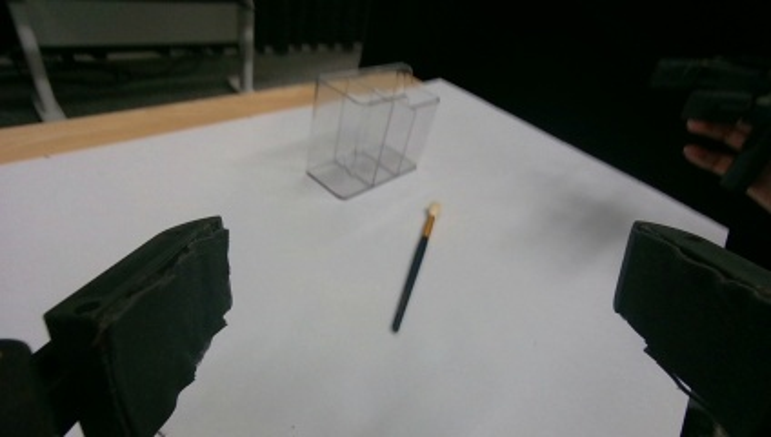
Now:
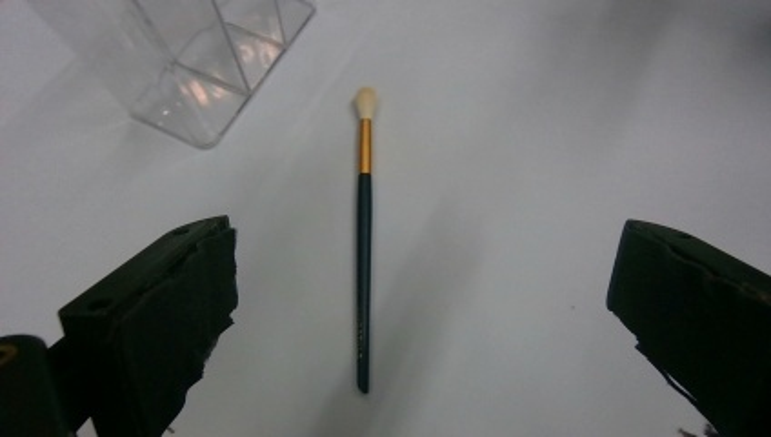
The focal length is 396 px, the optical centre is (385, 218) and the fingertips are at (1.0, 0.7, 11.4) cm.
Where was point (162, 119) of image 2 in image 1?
[322, 179]
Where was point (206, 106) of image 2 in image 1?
[347, 182]
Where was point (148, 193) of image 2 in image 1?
[299, 208]
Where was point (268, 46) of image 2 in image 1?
[386, 172]
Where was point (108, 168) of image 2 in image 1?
[282, 191]
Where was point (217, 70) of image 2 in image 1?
[358, 171]
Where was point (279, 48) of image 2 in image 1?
[391, 174]
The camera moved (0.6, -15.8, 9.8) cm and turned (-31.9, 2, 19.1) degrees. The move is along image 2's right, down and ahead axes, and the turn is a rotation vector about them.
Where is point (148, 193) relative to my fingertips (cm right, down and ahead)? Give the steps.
Match in image 1: (299, 208)
Lens distortion: small
With the camera's turn undone = (299, 208) rotated by (31.9, -2, -19.1) degrees = (229, 2)
Parallax in y = 2 - 193 = -191 px
Pixels from centre = 2 - 218 = -216 px
Depth = (focal length × move down - pixels from centre × move ahead) / parallax = (396 × (-15.8) - (-216) × 9.8) / (-191) = (-6256.8 - (-2116.8)) / (-191) = -4140 / (-191) = 21.7 cm
Right of the camera = (x - centre x) × depth / focal length = (148 - 385) × 21.7 / 396 = -13.0 cm
Down from the camera = (y - centre y) × depth / focal length = (193 - 218) × 21.7 / 396 = -1.4 cm
Offset = (right, down, depth) - fingertips = (-13.0, -1.4, 21.7) - (1.0, 0.7, 11.4) = (-14.0, -2.1, 10.3) cm
Between the fingers? no
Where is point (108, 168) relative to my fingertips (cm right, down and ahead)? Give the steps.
Match in image 1: (282, 191)
Lens distortion: small
With the camera's turn undone = (282, 191) rotated by (31.9, -2, -19.1) degrees = (199, -13)
Parallax in y = -13 - 168 = -181 px
Pixels from centre = -13 - 218 = -231 px
Depth = (focal length × move down - pixels from centre × move ahead) / parallax = (396 × (-15.8) - (-231) × 9.8) / (-181) = (-6256.8 - (-2263.8)) / (-181) = -3993 / (-181) = 22.1 cm
Right of the camera ≈ -15.7 cm
Down from the camera ≈ -2.8 cm
Offset = (right, down, depth) - fingertips = (-15.7, -2.8, 22.1) - (1.0, 0.7, 11.4) = (-16.7, -3.5, 10.7) cm
Between the fingers? no
